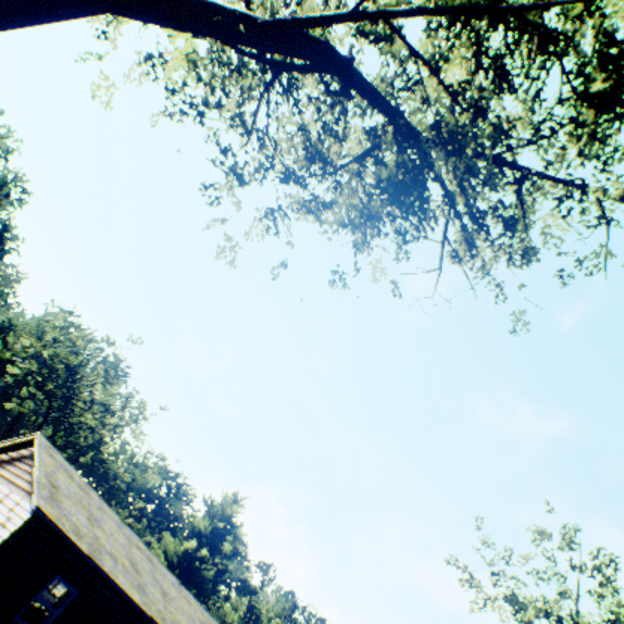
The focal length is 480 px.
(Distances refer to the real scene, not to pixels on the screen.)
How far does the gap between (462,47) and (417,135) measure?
197 cm

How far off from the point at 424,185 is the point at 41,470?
14949 mm

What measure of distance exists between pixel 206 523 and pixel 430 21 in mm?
60183

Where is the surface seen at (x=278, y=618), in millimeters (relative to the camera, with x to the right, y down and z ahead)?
(-5503, 50010, 71230)

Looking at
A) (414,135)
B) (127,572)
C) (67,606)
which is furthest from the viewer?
(127,572)

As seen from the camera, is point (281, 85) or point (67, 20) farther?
point (281, 85)

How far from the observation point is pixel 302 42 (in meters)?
8.91

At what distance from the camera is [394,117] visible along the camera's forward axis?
11775mm

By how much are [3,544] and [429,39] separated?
1760 cm

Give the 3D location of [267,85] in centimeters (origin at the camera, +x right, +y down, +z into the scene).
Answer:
(-104, -511, 1194)

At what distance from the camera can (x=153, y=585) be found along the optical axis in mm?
17455

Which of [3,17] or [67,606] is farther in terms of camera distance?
[67,606]

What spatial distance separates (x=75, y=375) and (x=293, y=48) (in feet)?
164

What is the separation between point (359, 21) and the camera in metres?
7.86

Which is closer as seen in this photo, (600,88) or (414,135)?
(600,88)

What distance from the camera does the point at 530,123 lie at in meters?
12.3

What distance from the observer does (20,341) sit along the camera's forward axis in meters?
77.2

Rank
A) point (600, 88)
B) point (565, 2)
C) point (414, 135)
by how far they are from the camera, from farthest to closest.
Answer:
point (414, 135) → point (600, 88) → point (565, 2)

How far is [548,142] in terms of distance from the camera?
35.3ft

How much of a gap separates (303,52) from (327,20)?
127 centimetres

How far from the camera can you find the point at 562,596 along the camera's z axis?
23.0 meters

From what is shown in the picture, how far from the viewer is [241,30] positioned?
7812 mm

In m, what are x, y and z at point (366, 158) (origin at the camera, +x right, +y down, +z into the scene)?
(1.58, -4.33, 14.80)
